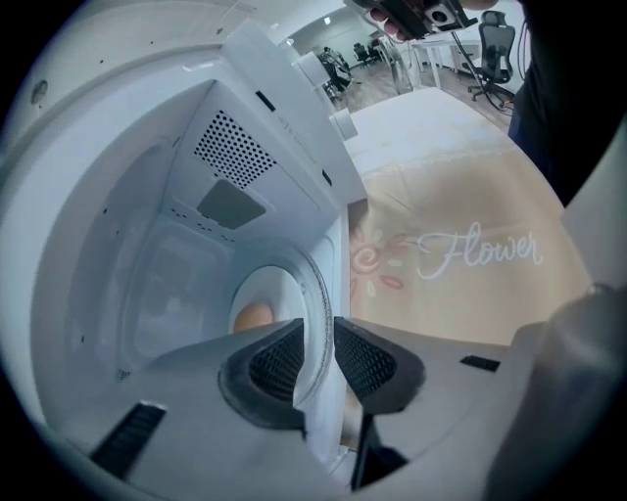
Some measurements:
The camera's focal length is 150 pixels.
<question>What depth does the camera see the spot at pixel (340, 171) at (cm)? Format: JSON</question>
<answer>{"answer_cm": 16.8}</answer>
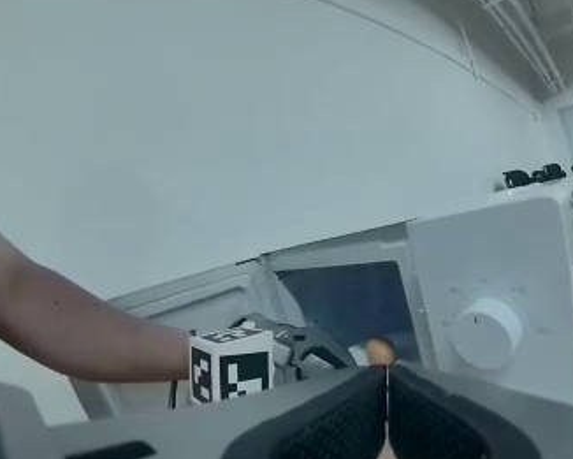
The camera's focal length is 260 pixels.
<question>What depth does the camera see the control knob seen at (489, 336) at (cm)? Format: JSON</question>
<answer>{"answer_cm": 10.4}</answer>
